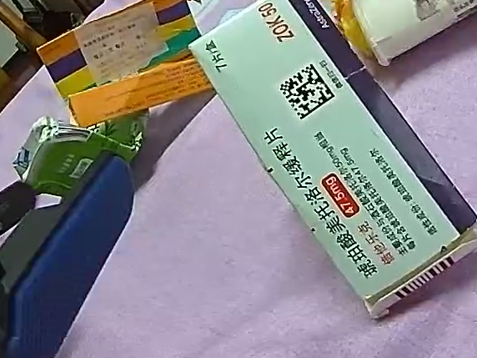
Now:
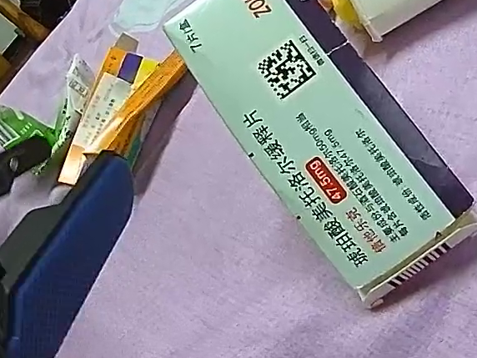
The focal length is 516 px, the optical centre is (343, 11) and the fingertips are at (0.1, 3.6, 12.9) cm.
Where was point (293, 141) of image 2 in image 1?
[310, 158]
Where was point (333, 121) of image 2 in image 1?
[348, 140]
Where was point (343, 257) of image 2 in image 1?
[354, 268]
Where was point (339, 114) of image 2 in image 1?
[355, 134]
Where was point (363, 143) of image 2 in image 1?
[376, 162]
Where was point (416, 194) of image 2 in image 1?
[424, 210]
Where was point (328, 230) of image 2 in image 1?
[340, 242]
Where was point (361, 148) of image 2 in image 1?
[374, 167]
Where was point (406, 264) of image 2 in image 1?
[412, 275]
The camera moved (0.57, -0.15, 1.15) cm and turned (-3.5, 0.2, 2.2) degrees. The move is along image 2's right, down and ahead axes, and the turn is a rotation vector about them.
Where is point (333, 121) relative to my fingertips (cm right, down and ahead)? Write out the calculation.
In image 1: (348, 140)
Lens distortion: too large to triangulate
Depth ≈ 14.5 cm
Right of the camera = (x − centre x) × depth / focal length = (333 − 343) × 14.5 / 516 = -0.3 cm
Down from the camera = (y − centre y) × depth / focal length = (121 − 11) × 14.5 / 516 = 3.1 cm
From the fingertips = (right, down, depth) − fingertips = (-0.3, 3.1, 14.5) − (0.1, 3.6, 12.9) = (-0.4, -0.5, 1.6) cm
Between the fingers? no
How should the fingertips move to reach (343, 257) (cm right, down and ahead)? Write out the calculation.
In image 1: (354, 268)
Lens distortion: too large to triangulate
Depth ≈ 13.8 cm
Right of the camera ≈ 0.0 cm
Down from the camera ≈ 7.2 cm
From the fingertips = (right, down, depth) − fingertips = (0.0, 7.2, 13.8) − (0.1, 3.6, 12.9) = (-0.1, 3.6, 0.9) cm
Between the fingers? no
